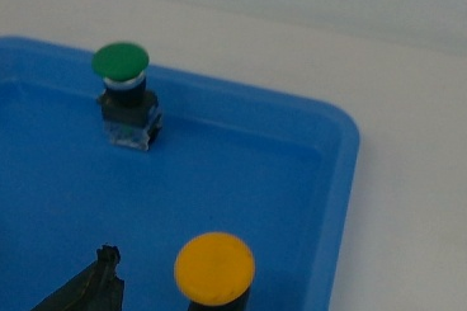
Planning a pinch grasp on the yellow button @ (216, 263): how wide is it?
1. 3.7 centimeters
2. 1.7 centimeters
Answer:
1.
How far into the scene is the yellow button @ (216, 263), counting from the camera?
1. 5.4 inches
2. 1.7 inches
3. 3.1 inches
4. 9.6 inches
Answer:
4.
